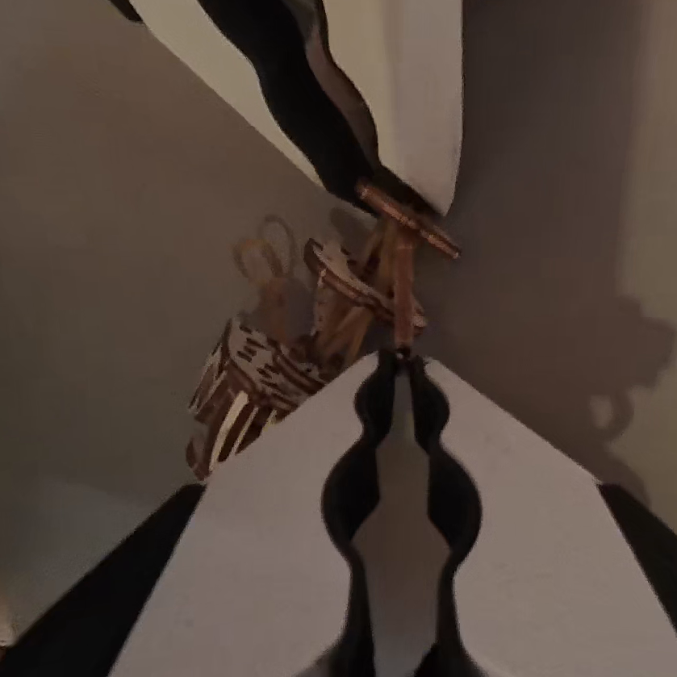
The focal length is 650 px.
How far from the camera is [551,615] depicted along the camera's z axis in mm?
69

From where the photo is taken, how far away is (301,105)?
156mm

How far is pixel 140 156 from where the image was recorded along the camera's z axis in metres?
0.23

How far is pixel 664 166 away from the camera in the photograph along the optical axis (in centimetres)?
14.2

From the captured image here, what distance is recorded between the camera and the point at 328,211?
19.1 centimetres

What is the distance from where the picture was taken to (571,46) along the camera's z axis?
5.89 inches

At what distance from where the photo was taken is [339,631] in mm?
69

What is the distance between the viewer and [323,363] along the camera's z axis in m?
0.17

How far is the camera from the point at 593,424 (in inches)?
6.26
